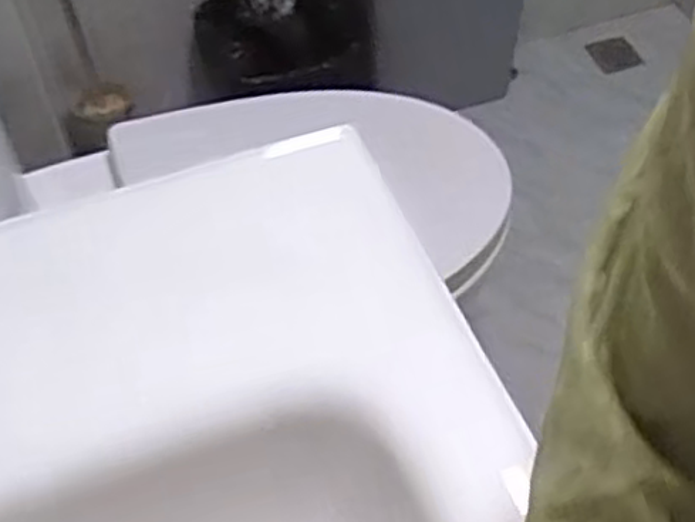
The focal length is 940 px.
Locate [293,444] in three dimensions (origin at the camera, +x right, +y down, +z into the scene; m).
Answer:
(-0.029, 0.100, 0.522)

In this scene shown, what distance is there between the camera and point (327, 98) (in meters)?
1.212

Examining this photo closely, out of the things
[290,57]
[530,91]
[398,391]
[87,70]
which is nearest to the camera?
[398,391]

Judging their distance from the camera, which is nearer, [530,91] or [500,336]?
[500,336]

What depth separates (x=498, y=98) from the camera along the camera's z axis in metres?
1.914

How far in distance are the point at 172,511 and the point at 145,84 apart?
1.449 meters

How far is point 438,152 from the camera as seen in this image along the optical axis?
3.995ft

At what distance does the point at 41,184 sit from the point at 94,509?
74.2 cm

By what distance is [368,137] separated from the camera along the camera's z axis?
1.208m

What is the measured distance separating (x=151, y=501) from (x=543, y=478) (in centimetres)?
26.3

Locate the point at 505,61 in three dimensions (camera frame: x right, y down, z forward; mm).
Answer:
(322, -407, 1879)

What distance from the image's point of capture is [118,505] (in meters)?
0.512

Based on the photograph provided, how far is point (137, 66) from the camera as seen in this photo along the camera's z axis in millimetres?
1787

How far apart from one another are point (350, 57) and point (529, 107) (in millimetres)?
489

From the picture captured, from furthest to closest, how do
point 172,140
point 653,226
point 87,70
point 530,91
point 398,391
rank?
point 530,91 > point 87,70 > point 172,140 > point 398,391 > point 653,226

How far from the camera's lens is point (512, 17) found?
1.802 m

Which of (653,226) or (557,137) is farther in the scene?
(557,137)

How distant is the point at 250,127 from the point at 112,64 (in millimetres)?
640

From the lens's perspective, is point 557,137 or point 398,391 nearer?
point 398,391

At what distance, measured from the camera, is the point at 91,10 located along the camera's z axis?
1582 millimetres

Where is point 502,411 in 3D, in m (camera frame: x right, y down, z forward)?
(0.086, 0.083, 0.514)

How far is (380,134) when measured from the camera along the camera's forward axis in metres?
1.206

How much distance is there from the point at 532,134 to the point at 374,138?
0.812 metres
